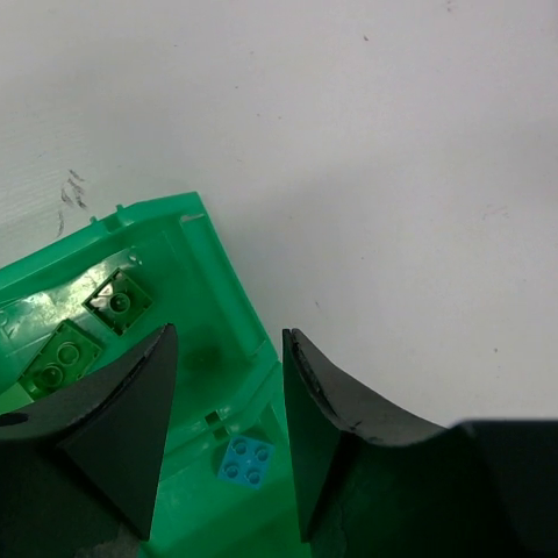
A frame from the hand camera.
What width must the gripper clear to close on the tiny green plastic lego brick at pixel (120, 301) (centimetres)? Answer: 3.0 centimetres wide.
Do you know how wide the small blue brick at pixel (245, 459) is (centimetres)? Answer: It's about 3.0 centimetres across.
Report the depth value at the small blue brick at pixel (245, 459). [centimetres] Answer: Approximately 30.2 centimetres.
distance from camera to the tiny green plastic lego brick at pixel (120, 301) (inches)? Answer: About 11.3 inches.
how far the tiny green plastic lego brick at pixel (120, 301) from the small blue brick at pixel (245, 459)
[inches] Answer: It comes to 5.2 inches.
